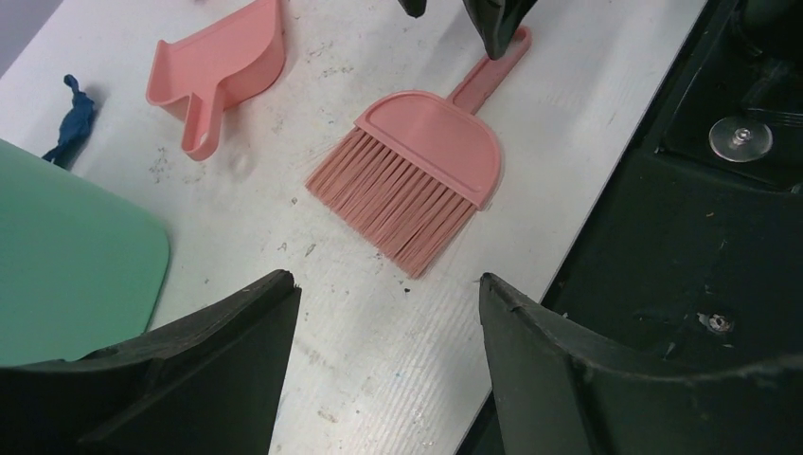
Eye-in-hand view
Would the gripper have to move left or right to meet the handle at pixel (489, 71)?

Right.

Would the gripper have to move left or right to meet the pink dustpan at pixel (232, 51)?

Left.

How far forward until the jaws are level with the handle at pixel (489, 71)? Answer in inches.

Around 8.0 inches.

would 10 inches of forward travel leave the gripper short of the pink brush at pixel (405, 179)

No.

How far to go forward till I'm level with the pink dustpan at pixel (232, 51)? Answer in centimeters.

Around 30.6 centimeters.

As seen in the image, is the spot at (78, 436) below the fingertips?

Yes.

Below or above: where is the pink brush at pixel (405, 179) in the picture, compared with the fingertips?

Above.

